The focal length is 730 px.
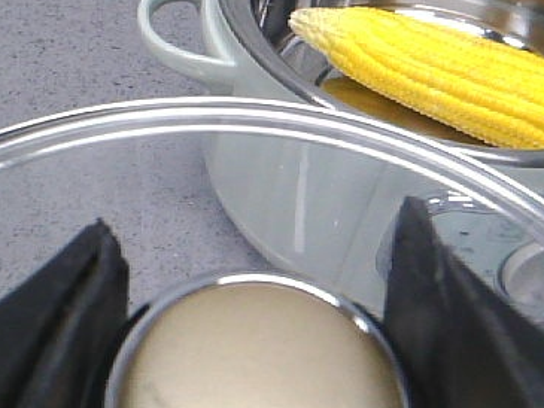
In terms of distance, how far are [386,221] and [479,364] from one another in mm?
140

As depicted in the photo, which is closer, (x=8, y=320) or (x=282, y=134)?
(x=8, y=320)

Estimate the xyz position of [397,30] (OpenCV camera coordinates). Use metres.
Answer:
(0.066, -0.091, 0.377)

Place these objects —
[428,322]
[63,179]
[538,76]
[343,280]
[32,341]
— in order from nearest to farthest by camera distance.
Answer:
[32,341] → [428,322] → [343,280] → [538,76] → [63,179]

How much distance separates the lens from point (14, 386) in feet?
0.259

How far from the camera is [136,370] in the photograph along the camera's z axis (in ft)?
0.324

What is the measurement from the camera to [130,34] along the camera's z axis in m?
0.507

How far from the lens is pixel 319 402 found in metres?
0.097

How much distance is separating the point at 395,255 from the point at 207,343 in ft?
0.131

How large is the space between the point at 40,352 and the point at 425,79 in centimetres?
31.1

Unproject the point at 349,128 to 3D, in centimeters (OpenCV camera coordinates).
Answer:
(2.1, -2.0, 19.8)

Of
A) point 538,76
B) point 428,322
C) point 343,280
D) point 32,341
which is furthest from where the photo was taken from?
point 538,76

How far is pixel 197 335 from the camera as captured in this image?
10.2cm

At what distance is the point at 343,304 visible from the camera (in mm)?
107

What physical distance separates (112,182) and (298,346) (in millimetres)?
325

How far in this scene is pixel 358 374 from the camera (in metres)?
0.100

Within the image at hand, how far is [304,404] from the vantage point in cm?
9.6

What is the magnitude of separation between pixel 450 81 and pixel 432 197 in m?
0.179

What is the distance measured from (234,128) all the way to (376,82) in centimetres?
20.3

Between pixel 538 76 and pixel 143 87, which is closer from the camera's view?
pixel 538 76

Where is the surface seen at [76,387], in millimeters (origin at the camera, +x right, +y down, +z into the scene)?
(-25, 23, 98)

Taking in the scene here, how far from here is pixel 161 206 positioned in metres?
0.405

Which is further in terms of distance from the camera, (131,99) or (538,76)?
(131,99)
